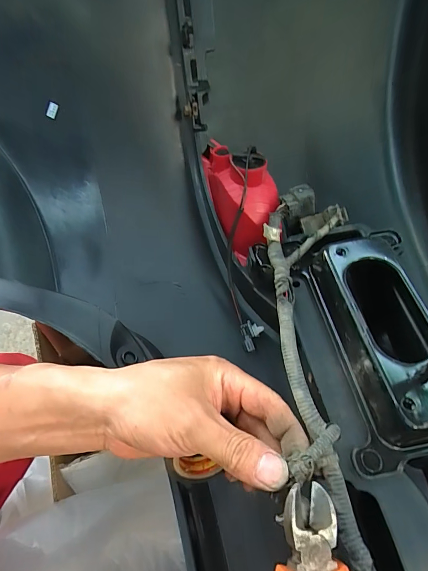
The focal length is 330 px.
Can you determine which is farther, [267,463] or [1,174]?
[1,174]

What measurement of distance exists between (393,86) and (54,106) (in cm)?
39.9

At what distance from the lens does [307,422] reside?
0.802 feet

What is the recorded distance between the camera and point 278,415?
0.718ft

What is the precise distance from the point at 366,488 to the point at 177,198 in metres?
0.367

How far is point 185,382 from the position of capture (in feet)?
0.728

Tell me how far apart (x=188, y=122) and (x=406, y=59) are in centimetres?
25.6

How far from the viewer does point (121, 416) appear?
21.2 cm

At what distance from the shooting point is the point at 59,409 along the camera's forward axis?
0.756 ft

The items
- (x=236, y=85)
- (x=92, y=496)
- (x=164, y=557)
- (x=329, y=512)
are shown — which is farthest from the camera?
(x=236, y=85)

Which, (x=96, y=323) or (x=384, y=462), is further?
(x=96, y=323)

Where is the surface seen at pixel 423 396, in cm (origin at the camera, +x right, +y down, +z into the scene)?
(14.9, 7.9, 23.6)

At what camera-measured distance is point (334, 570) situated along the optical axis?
0.171 metres

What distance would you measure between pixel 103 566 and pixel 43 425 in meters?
0.229

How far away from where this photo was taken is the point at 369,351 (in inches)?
10.23

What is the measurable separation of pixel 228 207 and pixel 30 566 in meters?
0.439

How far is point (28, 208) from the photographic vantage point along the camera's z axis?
384 mm

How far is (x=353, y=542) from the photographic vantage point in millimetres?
213

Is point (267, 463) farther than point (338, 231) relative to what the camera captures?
No

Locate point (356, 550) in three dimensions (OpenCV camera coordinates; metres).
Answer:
(0.091, 0.169, 0.211)

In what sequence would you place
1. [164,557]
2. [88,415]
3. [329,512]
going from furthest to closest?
[164,557] > [88,415] > [329,512]

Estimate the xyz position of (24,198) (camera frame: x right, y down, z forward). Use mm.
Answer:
(-219, -100, 381)

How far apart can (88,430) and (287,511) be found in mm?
139
